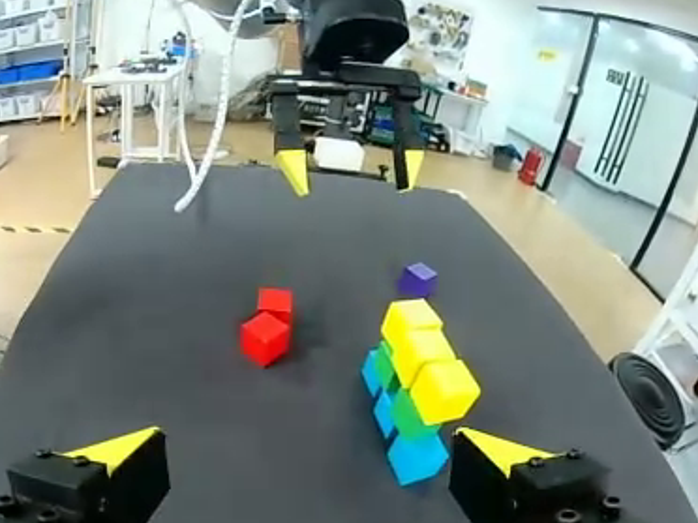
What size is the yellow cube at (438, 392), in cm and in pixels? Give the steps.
Real size ≈ 4.0 cm
Edge pixels: (416, 404), (472, 376)
Size in pixels = √((472 − 416)² + (404 − 376)²) = 63 px
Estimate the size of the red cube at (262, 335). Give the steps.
Real size ≈ 4.2 cm
Edge pixels: (247, 320), (282, 355)
Size in pixels = √((282 − 247)² + (355 − 320)²) = 49 px
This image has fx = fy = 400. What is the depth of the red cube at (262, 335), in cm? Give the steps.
Depth = focal length × real size ÷ size in pixels = 400 × 4.2 ÷ 49 = 34.3 cm
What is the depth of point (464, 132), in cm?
445.8
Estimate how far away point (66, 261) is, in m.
0.393
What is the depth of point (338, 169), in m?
2.469
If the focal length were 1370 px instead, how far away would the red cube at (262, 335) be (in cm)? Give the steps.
Depth = focal length × real size ÷ size in pixels = 1370 × 4.2 ÷ 49 = 117.4 cm
